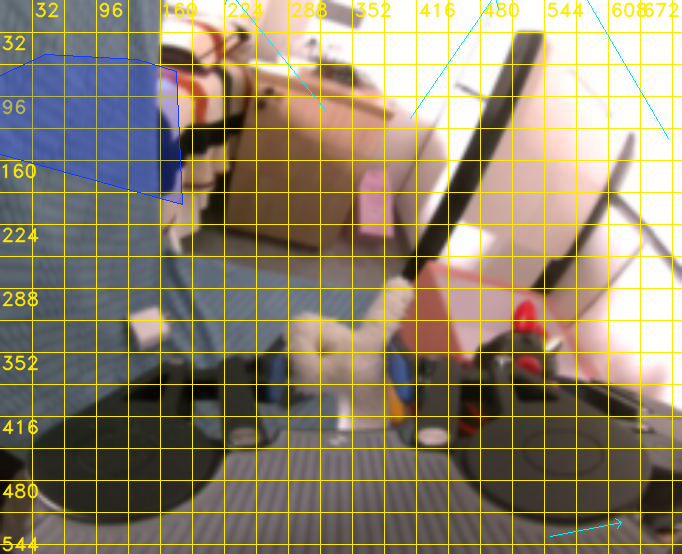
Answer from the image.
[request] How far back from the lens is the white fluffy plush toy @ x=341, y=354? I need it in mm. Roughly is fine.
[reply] 137mm
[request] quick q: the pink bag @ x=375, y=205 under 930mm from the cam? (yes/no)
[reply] no
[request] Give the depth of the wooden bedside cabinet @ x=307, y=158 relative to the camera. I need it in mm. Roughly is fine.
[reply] 925mm
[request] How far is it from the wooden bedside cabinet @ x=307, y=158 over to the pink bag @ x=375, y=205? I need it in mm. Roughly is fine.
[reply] 452mm
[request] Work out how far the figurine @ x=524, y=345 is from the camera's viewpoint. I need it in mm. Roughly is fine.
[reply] 149mm
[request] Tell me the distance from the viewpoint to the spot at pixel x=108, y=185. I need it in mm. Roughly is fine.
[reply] 241mm
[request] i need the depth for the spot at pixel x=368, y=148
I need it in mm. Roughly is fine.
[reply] 918mm
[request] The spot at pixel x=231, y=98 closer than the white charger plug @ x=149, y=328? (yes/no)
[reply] no
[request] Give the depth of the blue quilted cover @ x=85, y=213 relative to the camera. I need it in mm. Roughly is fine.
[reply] 210mm
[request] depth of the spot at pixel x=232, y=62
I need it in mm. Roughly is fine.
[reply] 830mm
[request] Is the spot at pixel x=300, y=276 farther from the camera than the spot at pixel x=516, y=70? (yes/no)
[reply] yes
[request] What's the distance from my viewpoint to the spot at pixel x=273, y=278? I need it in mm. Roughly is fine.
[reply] 474mm
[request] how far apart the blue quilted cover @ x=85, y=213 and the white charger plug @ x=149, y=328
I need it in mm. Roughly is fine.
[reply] 156mm
